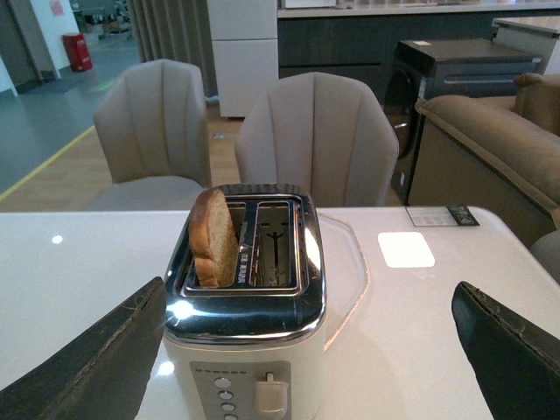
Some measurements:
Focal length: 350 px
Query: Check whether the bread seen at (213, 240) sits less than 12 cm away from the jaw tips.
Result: no
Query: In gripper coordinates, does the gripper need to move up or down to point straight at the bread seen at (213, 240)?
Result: down
